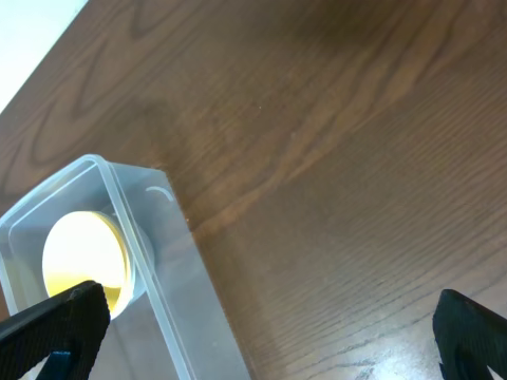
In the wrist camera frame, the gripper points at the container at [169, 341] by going down.
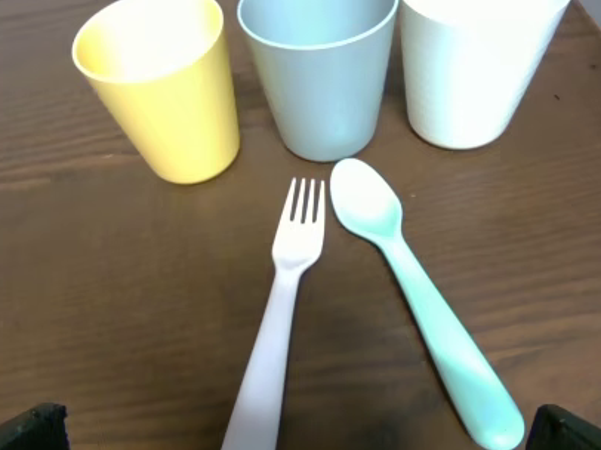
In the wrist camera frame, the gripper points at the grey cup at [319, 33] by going up.
